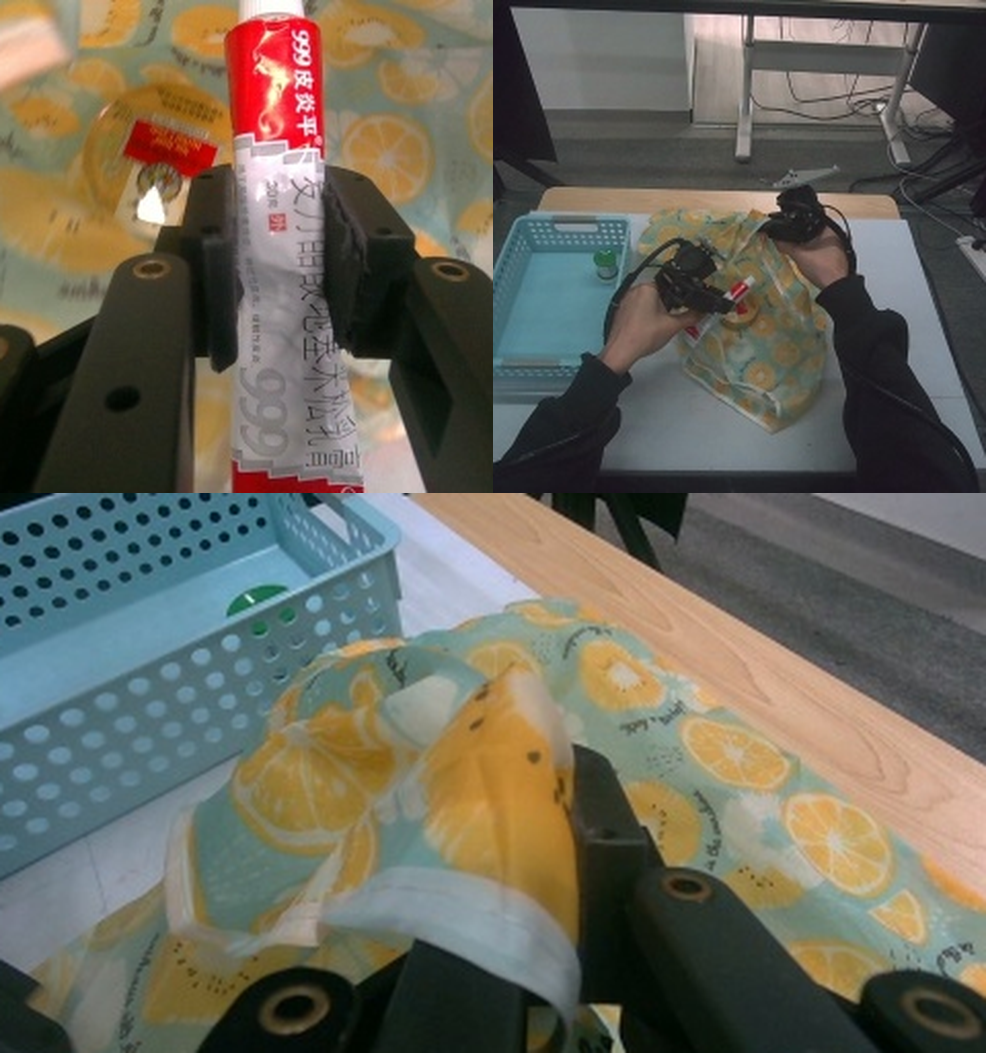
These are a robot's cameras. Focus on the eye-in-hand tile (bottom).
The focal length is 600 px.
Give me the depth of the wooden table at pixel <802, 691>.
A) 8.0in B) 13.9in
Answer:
B
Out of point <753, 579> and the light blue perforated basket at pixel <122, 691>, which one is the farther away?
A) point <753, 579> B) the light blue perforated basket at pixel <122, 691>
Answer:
A
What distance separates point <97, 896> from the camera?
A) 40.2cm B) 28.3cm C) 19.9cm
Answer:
B
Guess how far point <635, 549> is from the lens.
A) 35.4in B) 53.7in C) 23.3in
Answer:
B
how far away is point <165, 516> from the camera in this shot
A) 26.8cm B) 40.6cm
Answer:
B
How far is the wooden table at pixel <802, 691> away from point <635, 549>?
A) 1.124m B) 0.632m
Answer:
A
